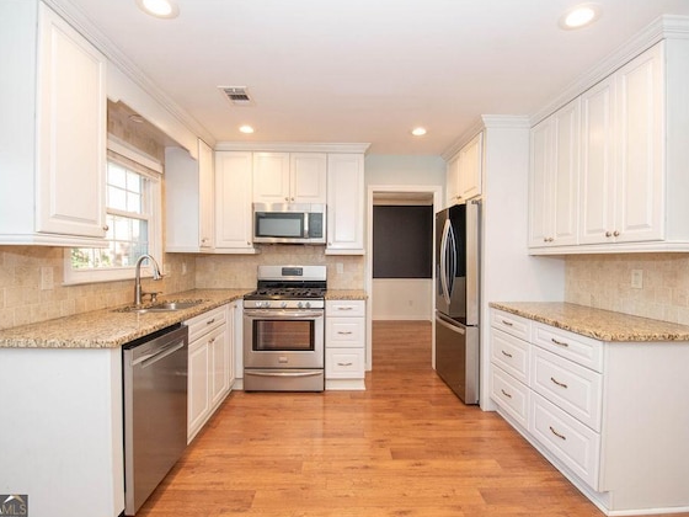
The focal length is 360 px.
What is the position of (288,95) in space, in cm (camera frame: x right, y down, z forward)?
(-40, -115, 255)

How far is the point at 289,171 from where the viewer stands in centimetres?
369

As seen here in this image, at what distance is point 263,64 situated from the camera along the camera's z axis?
7.05 feet

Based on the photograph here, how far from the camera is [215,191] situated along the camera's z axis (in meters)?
3.69

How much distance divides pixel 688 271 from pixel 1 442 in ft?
11.3

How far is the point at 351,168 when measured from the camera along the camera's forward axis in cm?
369

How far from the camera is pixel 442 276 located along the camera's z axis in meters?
3.41

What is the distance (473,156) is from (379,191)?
3.83 ft

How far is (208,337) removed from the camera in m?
2.67

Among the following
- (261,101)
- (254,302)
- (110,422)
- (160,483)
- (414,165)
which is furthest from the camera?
(414,165)

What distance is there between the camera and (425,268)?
724 cm

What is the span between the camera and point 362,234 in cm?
373

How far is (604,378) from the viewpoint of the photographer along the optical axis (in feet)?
5.81

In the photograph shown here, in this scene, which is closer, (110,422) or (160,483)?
(110,422)

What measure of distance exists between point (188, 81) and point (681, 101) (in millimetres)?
2776

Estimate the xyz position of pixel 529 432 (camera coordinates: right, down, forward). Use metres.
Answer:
(1.25, 1.17, 2.44)

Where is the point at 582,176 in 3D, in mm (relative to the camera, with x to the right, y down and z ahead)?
(1556, -535, 2366)

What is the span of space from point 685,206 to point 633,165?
32 centimetres

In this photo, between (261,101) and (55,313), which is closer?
(55,313)

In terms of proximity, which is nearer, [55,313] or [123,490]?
[123,490]

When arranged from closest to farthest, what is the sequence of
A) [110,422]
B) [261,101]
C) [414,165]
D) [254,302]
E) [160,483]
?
[110,422] < [160,483] < [261,101] < [254,302] < [414,165]

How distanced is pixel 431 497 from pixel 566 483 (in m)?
0.81

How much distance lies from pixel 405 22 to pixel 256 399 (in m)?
3.01
